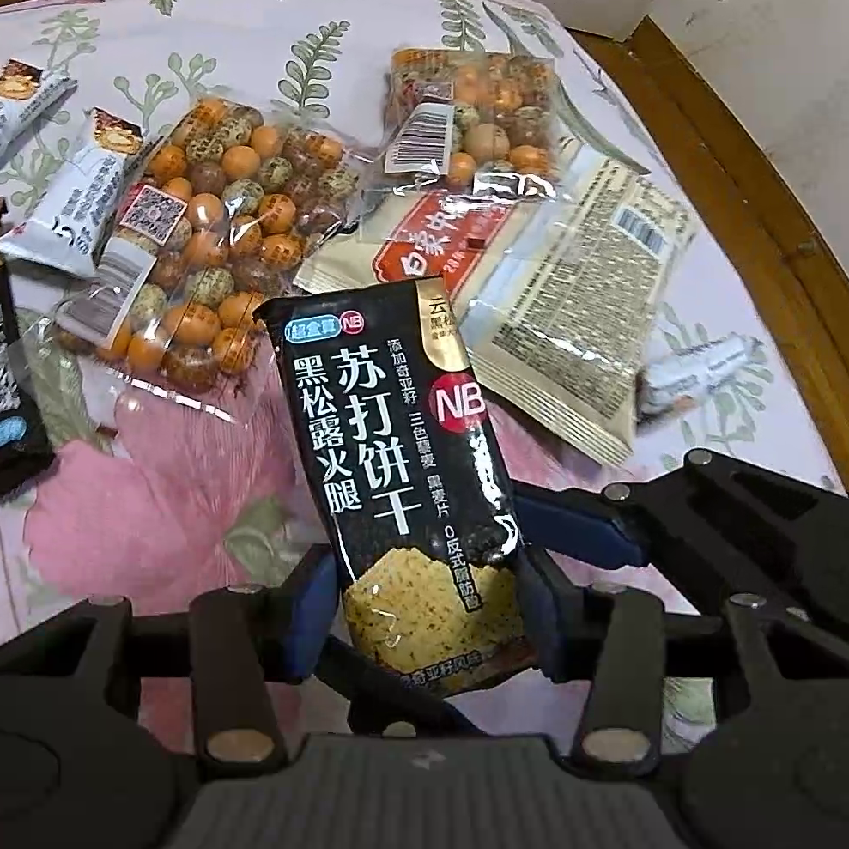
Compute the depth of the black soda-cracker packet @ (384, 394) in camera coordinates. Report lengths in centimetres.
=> 16.9
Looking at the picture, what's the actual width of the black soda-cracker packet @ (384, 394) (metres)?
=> 0.049
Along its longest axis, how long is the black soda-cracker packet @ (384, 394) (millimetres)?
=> 110
